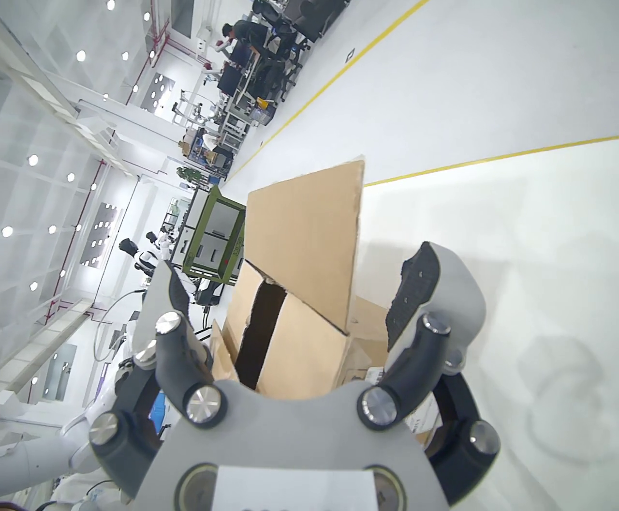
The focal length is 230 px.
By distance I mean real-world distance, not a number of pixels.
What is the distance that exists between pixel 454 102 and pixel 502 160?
113.2 cm

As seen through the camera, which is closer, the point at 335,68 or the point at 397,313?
the point at 397,313

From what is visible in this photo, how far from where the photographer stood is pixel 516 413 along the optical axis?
0.574 ft

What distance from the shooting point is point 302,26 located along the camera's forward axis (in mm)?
3079

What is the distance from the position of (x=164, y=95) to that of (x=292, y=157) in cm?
519.5

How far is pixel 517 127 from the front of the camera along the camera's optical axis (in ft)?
2.55

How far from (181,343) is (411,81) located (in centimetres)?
180.6

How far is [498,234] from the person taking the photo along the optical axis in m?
0.23

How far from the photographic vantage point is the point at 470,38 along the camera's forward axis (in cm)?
106.1

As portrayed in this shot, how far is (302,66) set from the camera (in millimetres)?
3545

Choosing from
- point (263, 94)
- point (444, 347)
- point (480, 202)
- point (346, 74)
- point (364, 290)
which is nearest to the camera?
point (444, 347)

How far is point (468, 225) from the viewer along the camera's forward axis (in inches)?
10.07

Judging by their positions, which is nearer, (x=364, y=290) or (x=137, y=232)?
(x=364, y=290)

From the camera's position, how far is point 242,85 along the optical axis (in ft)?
11.79

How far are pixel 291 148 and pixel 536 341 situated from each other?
2996mm

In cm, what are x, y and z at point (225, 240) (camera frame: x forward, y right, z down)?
(192.0, -65.5, -3.2)

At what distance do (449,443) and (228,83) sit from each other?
4.51 m

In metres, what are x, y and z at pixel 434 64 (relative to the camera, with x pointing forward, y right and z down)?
(1.235, 0.748, -1.021)

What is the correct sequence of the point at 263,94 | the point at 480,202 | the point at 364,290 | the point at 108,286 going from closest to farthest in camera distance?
the point at 480,202 → the point at 364,290 → the point at 263,94 → the point at 108,286

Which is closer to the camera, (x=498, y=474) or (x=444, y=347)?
(x=444, y=347)

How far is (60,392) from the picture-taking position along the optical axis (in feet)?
14.86

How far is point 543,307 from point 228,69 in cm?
449.3

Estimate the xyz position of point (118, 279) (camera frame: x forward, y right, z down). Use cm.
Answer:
(569.1, -472.0, 91.7)
